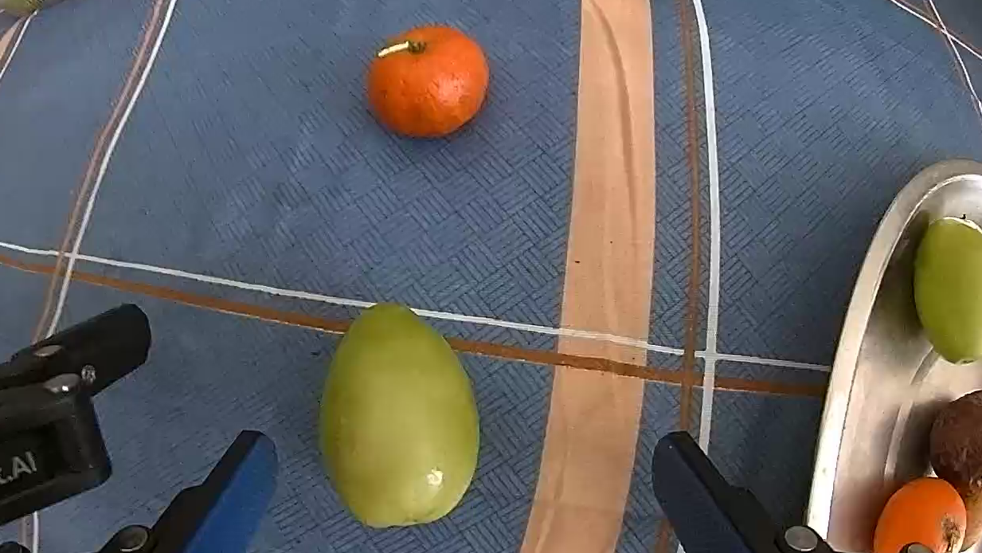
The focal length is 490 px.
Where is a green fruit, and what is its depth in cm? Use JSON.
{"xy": [399, 409], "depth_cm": 10.3}
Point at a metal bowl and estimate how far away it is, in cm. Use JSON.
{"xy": [854, 460], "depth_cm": 11.4}
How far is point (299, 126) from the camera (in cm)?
15.9
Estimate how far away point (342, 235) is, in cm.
14.8
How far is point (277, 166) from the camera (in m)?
0.16
